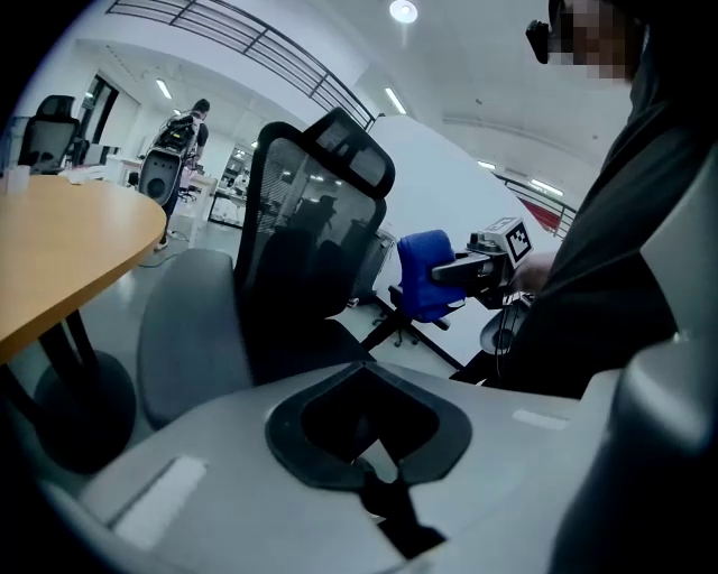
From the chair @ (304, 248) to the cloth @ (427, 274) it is 38.1 cm.
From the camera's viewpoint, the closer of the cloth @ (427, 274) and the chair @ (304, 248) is the cloth.
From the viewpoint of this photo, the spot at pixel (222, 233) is 227.7 cm away.
